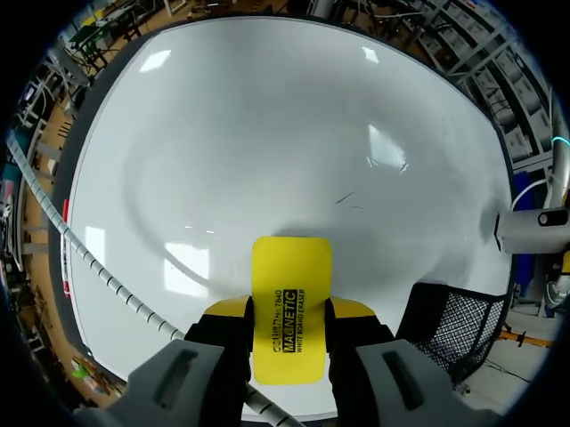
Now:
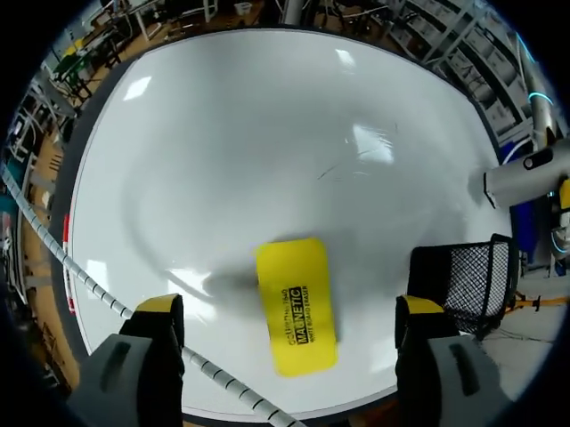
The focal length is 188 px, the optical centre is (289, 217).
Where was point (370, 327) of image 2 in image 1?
hidden
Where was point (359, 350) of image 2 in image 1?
hidden
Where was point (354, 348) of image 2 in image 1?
hidden
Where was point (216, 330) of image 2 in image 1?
hidden
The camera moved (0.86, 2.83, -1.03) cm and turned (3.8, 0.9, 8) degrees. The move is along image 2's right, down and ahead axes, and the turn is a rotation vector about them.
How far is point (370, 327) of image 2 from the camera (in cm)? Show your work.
Same point in image 1: hidden, so can't triangulate
Depth by eye: about 14.7 cm
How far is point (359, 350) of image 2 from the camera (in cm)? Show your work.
Same point in image 1: hidden, so can't triangulate
Depth by eye: about 14.2 cm
